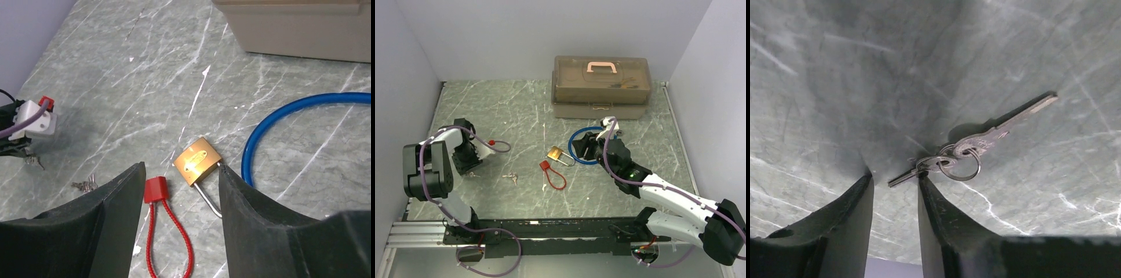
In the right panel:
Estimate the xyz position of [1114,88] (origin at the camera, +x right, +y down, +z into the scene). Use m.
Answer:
(0.059, -0.017, 0.100)

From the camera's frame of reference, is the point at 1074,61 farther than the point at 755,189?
No

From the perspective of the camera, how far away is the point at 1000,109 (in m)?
0.11

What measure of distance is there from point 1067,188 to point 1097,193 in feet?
0.07

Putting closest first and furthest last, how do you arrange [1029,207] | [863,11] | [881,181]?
[863,11], [881,181], [1029,207]

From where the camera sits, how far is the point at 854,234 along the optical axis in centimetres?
9.1

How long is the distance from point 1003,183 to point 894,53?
9.8 centimetres

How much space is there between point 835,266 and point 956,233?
0.03 metres

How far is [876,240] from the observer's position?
0.23 m

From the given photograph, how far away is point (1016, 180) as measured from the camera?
15.2cm

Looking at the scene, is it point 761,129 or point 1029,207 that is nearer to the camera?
point 761,129

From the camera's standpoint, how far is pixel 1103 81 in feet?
0.32

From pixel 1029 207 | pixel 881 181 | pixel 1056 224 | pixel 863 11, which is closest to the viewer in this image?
pixel 863 11

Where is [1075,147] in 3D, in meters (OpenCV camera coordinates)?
(0.060, 0.004, 0.128)

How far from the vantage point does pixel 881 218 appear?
0.636 feet

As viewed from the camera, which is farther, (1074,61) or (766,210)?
(766,210)

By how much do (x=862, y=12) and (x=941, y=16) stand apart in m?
0.02

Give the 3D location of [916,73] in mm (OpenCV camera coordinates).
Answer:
(-6, -21, 92)

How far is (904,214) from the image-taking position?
0.19m

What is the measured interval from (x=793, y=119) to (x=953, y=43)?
0.07 metres

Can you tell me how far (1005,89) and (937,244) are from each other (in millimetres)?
58

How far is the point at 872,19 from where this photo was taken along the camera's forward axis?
76mm

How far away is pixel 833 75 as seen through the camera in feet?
0.30
